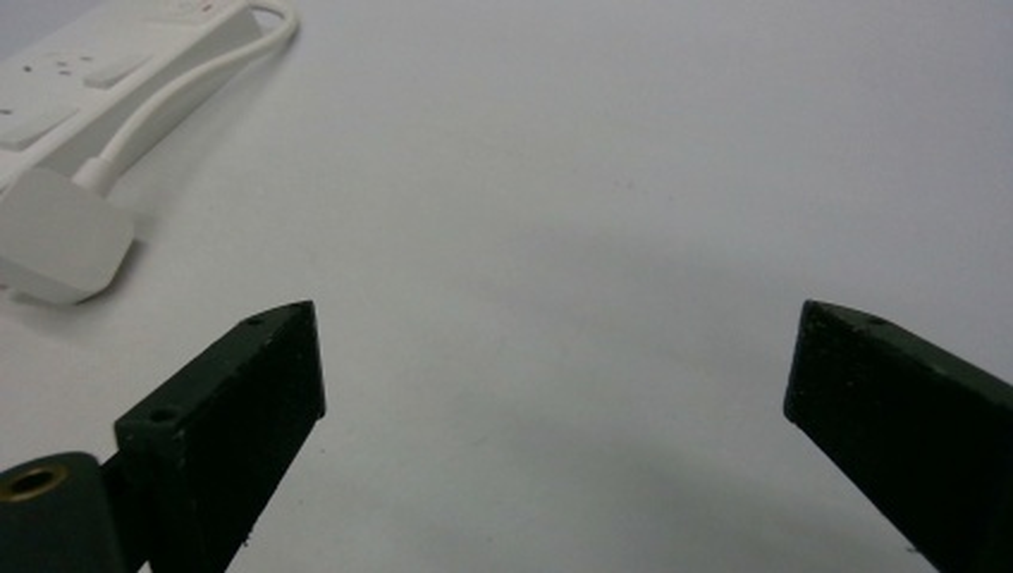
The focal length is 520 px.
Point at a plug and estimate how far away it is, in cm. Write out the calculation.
Location: (65, 232)
Edge pixels: (29, 292), (82, 187)
Size in pixels = √((82 − 29)² + (292 − 187)²) = 118 px
Real size ≈ 3.8 cm
Distance from the camera = focal length × real size / size in pixels = 520 × 3.8 / 118 = 16.7 cm
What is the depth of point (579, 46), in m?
0.263
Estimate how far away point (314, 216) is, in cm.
19.7
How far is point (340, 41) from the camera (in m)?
0.287
